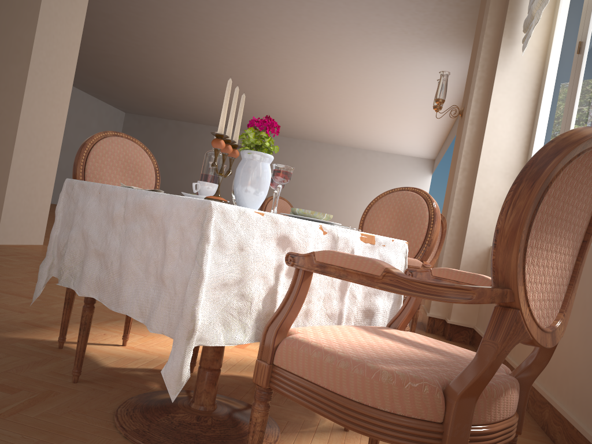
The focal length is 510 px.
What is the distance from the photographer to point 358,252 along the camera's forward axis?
1.43 meters

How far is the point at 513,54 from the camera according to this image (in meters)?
4.07

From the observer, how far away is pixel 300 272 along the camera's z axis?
3.51 feet

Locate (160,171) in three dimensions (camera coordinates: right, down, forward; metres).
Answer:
(-5.35, -2.24, 20.23)

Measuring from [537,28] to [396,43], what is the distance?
4.74 meters

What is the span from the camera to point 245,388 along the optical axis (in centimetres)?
201

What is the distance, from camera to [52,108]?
17.0ft

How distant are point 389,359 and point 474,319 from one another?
10.9ft

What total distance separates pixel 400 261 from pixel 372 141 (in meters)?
16.1

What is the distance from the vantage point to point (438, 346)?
1258 millimetres

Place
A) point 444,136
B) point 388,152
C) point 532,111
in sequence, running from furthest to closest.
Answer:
point 388,152, point 444,136, point 532,111

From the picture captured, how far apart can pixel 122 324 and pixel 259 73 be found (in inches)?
390

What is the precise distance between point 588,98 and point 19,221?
4.90 meters

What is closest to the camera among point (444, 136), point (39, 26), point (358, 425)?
point (358, 425)

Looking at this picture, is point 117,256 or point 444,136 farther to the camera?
point 444,136

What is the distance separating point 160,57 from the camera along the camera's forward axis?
469 inches

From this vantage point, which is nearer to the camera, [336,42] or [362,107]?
[336,42]

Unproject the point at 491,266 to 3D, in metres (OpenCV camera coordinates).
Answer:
(0.33, 0.07, 0.87)

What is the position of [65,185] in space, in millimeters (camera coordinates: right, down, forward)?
(-715, -133, 1587)

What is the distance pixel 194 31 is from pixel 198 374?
933 centimetres

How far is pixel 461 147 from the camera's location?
431 cm

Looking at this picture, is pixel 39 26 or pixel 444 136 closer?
pixel 39 26

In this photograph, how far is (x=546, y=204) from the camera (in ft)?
2.92
